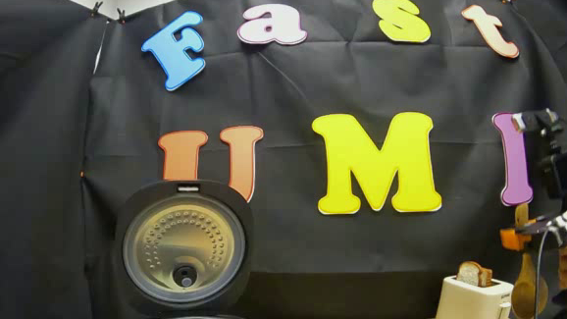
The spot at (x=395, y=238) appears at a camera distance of 28.4 inches.
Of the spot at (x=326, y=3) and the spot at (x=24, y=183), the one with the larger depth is the spot at (x=326, y=3).
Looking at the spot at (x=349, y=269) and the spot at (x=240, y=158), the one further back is the spot at (x=240, y=158).
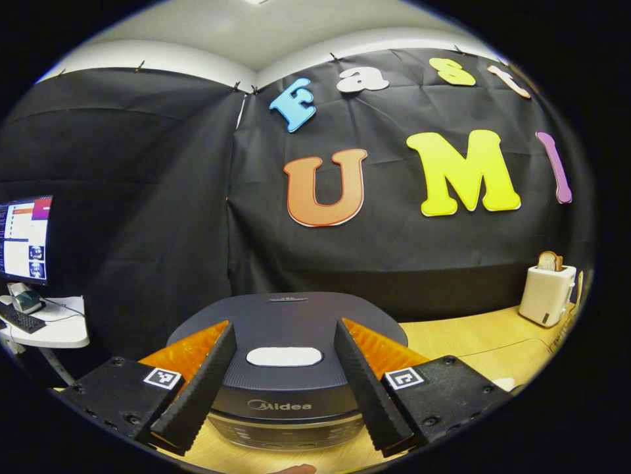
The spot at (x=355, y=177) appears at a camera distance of 24.5 inches.
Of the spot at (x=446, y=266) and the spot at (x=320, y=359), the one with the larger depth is the spot at (x=446, y=266).
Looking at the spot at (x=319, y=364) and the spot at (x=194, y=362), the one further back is the spot at (x=319, y=364).
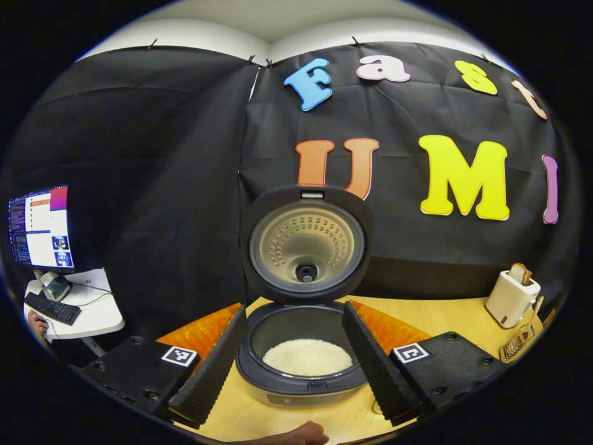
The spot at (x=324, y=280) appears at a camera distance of 13.3 inches.
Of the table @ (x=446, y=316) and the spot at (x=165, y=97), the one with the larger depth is the spot at (x=165, y=97).
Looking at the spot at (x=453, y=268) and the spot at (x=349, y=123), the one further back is the spot at (x=349, y=123).
